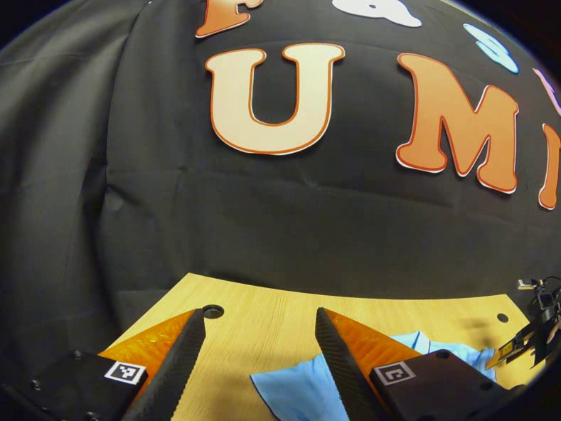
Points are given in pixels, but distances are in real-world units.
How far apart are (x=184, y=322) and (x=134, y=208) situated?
508 millimetres

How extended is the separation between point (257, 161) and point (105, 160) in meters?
0.390

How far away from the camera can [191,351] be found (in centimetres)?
10.1

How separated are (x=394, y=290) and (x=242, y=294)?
0.428 meters

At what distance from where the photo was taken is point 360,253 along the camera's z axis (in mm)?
527

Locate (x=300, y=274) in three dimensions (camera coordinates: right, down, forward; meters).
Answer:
(0.055, 0.192, 0.578)

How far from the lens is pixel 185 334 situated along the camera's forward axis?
0.332 ft

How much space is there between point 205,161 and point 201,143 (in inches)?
2.09

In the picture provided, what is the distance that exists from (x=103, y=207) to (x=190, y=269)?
0.333 metres

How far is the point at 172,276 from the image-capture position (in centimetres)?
59.4

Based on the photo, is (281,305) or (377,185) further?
(281,305)

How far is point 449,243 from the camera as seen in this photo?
1.435 ft

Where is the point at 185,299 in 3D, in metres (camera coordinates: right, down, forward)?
(-0.246, 0.260, 0.512)

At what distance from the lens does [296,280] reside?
0.586m

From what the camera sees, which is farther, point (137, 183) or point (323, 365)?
point (137, 183)

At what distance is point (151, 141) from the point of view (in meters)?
0.486

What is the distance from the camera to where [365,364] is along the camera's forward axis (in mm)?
75

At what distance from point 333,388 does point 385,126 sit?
57.9cm

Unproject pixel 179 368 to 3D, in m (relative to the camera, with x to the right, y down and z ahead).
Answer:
(-0.048, 0.087, 0.077)

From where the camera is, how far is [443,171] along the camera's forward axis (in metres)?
0.395
